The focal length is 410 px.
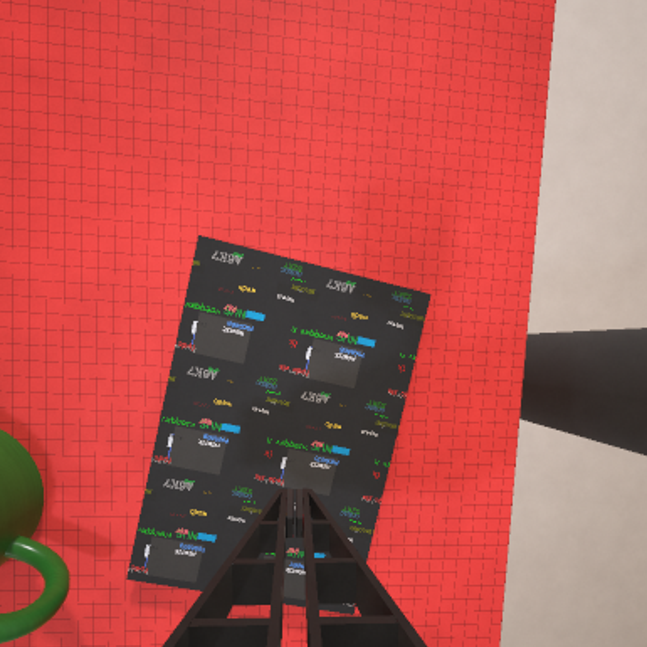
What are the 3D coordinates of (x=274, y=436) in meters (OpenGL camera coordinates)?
(-0.026, -0.061, -0.206)

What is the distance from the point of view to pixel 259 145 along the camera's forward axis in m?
0.225

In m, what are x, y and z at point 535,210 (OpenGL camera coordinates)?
(0.117, 0.059, -0.244)

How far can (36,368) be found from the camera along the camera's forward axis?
202mm

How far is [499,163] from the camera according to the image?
9.55 inches

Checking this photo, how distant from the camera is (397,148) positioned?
0.235 m

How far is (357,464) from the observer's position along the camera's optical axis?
0.211m

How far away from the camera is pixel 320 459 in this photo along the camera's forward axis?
0.209 m

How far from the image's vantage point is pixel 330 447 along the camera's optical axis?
210 millimetres

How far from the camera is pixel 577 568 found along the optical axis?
93.1 cm

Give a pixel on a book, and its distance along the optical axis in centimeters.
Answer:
(274, 409), 20.7 centimeters
